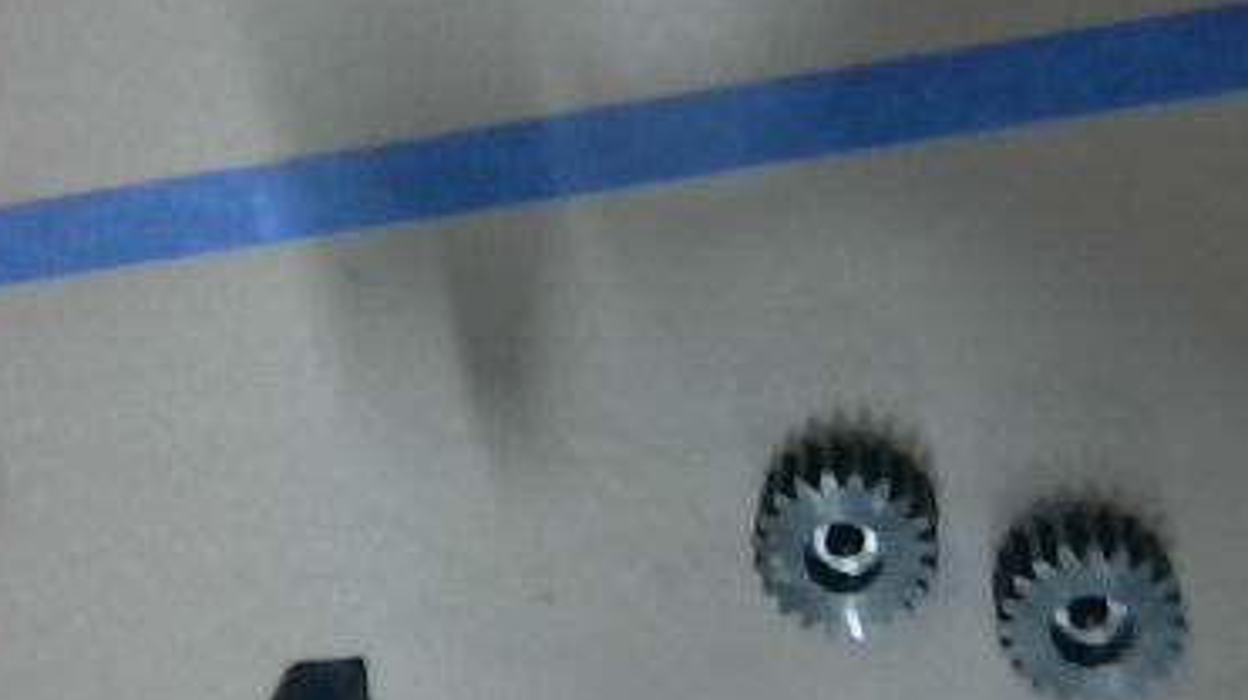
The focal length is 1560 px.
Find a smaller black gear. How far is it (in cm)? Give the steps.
Position in the image: (1088, 593)
Edge pixels: (997, 604), (1182, 604)
Apparent span = 1182 - 997 = 185 px
True span ≈ 2.3 cm
Depth = focal length × true span / apparent span = 1560 × 2.3 / 185 = 19.4 cm
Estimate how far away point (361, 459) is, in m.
0.212
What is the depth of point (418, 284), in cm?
20.5
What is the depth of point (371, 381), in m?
0.209
